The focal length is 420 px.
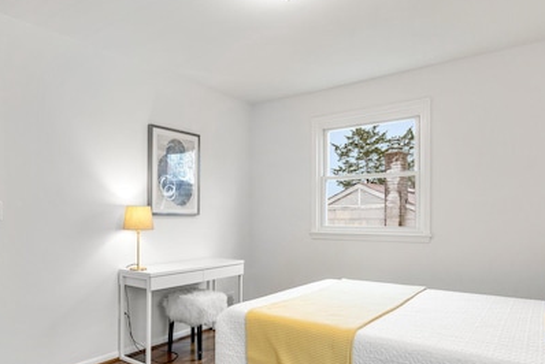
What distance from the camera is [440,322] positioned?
2218 mm

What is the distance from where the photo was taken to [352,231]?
4096 mm

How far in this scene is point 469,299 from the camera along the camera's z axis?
281 cm

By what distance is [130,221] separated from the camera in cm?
302

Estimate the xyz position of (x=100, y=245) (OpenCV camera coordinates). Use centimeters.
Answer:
(-131, 48, 300)

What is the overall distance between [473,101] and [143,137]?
266 centimetres

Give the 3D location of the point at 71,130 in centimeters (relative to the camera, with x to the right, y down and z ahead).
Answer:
(-145, -37, 286)

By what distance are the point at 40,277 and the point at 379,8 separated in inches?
109

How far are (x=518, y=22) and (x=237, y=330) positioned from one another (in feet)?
8.84

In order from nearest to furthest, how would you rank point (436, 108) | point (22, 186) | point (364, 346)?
1. point (364, 346)
2. point (22, 186)
3. point (436, 108)

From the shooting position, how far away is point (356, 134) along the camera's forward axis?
4.23 metres

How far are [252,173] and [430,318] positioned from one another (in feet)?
9.14

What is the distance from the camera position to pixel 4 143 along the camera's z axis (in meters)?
2.45

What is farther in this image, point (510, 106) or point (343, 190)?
point (343, 190)

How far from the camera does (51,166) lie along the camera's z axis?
8.89 feet

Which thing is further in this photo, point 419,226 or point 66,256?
point 419,226

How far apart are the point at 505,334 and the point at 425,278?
1.72 metres

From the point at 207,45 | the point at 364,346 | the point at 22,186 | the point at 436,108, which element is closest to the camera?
the point at 364,346

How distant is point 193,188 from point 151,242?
70 centimetres

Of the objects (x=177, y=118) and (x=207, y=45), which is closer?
(x=207, y=45)

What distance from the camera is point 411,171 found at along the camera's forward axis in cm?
394

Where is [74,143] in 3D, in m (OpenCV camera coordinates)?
(-1.44, -0.28, 2.87)

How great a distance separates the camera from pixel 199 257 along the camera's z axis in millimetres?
3971
